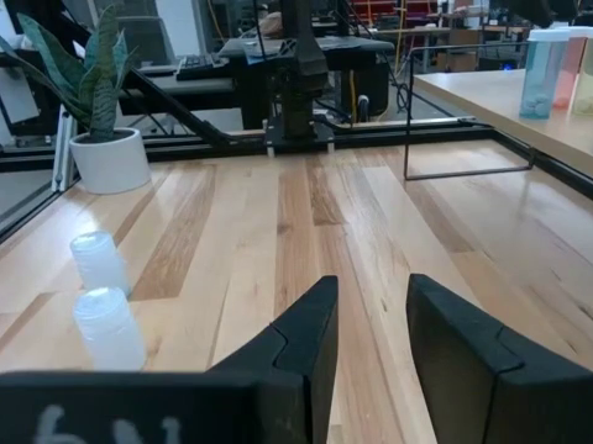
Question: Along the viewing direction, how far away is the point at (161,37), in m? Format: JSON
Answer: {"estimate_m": 2.242}

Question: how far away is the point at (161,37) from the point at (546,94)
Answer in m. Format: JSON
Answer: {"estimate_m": 2.341}

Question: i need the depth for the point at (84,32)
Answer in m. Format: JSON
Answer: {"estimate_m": 0.644}

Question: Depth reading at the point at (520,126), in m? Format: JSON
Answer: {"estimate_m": 0.280}

